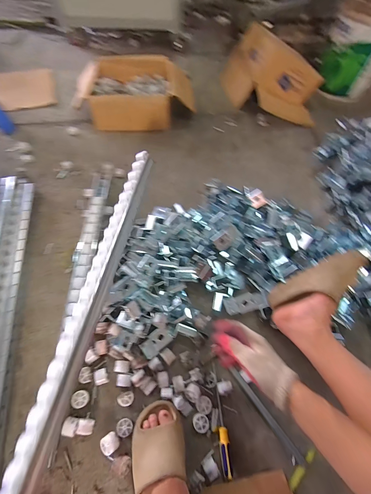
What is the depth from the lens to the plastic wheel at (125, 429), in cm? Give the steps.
Edge pixels: (124, 417), (124, 438)
Real size across the view ≈ 4.7 cm
Size in pixels = 438 - 417 = 21 px
Focal length ≈ 250 px
Distance from the camera = focal length * real size / size in pixels = 250 * 4.7 / 21 = 56.0 cm
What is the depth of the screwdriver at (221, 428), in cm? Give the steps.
Edge pixels: (215, 365), (227, 481)
Real size across the view ≈ 27.3 cm
Size in pixels = sqrt((227 - 215)^2 + (481 - 365)^2) = 117 px
Distance from the camera = focal length * real size / size in pixels = 250 * 27.3 / 117 = 58.3 cm
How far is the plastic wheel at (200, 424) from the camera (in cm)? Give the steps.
Edge pixels: (200, 413), (200, 434)
Real size across the view ≈ 4.9 cm
Size in pixels = 434 - 413 = 21 px
Distance from the camera = focal length * real size / size in pixels = 250 * 4.9 / 21 = 58.3 cm
